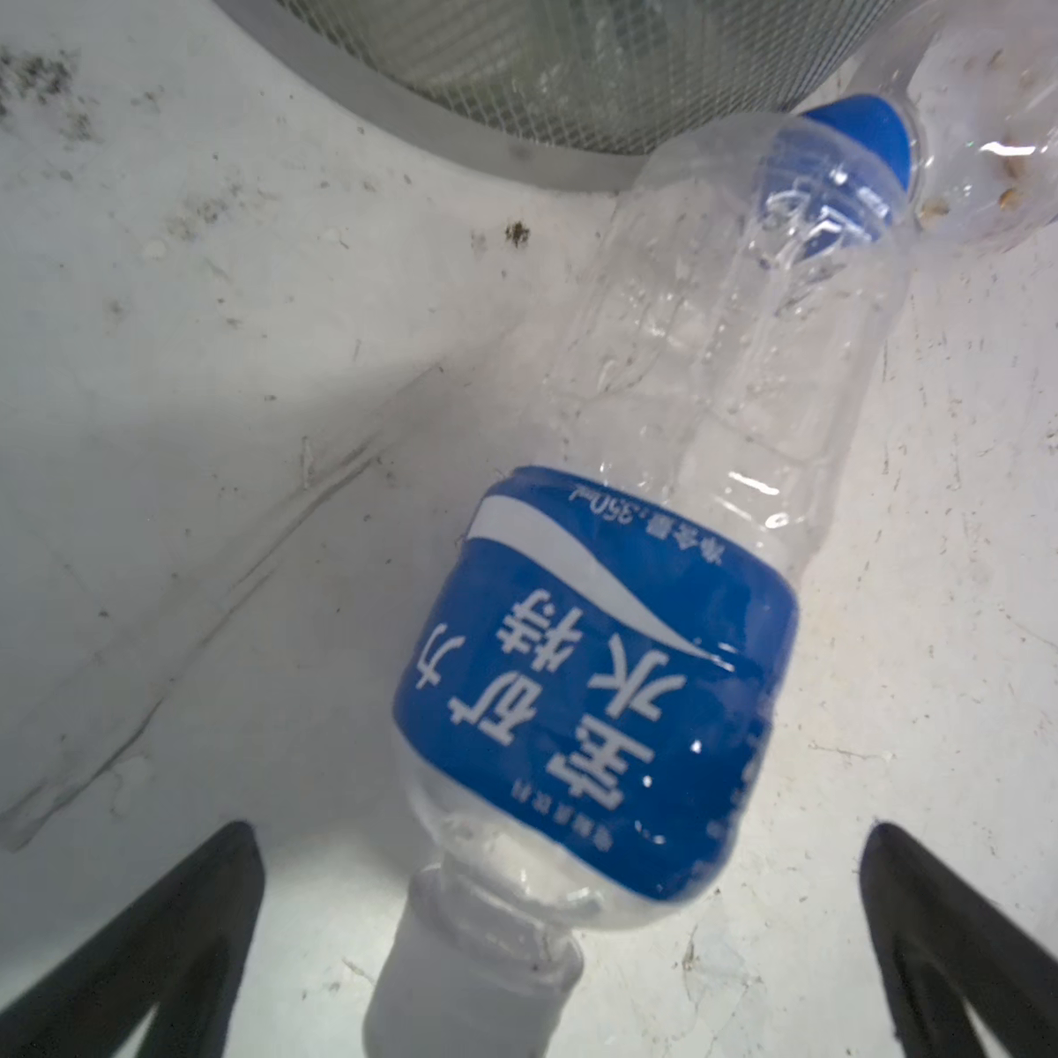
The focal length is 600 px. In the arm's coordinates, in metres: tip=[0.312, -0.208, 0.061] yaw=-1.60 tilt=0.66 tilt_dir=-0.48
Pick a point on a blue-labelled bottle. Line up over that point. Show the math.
Blue-labelled bottle: at (591, 681)
Where the gripper would land: (560, 865)
Gap right in the picture ≈ -0.001 m
Gap up in the picture ≈ 0.029 m
Picture right, in the arm's axes = (cos(yaw), sin(yaw)) = (cos(-1.60), sin(-1.60)) = (-0.029, -1.000)
Picture up, in the arm's axes = (-sin(yaw), cos(yaw)) = (1.000, -0.029)
Move = gap right × picture right + gap up × picture up = -0.001 × (-0.029, -1.000) + 0.029 × (1.000, -0.029) = (0.029, 0.000) m
Goal = tip + move = (0.312, -0.208) + (0.029, 0.000) = (0.341, -0.208) m
Distance to move = √(0.029² + 0.000²) = 0.029 m
Lined up to begin with (within 0.02 m)? 0.029 ≥ 0.02, so no
